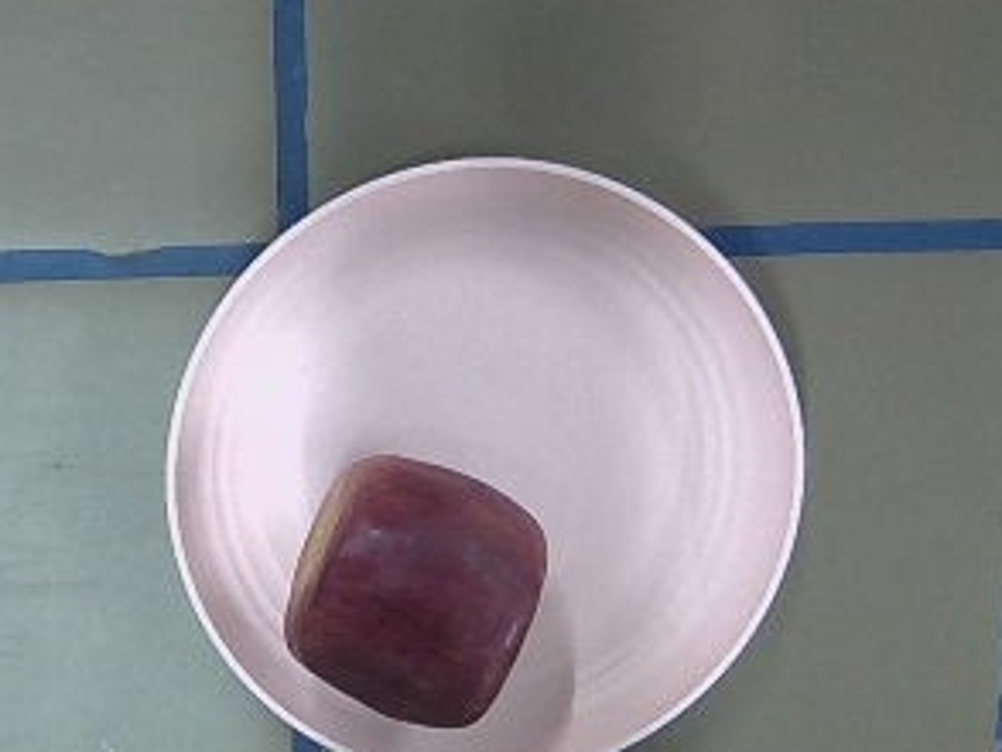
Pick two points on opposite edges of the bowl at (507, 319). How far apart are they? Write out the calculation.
Actual size ≈ 19.6 cm
Opposite edges: (169, 470), (801, 470)
Apparent size = 801 - 169 = 632 px
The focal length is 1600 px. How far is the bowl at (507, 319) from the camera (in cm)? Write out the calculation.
Depth = focal length × actual size / apparent size = 1600 × 19.6 / 632 = 49.6 cm
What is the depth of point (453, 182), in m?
0.483
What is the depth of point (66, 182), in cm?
49.6
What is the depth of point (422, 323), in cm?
50.6
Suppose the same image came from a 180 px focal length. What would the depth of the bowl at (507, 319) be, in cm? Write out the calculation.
Depth = focal length × actual size / apparent size = 180 × 19.6 / 632 = 5.6 cm
